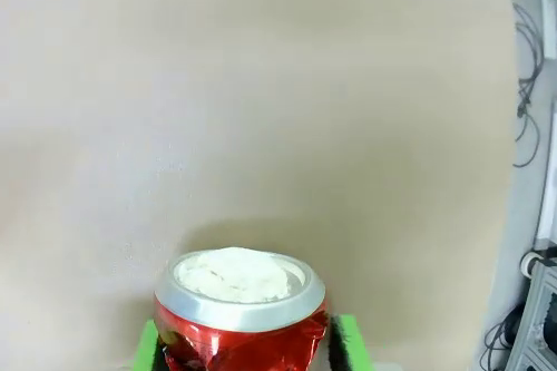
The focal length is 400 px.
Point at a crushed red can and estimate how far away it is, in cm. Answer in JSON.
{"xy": [238, 351], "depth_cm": 11.1}
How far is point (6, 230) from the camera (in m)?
0.141
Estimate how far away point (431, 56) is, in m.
0.125
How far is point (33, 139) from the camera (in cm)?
13.1
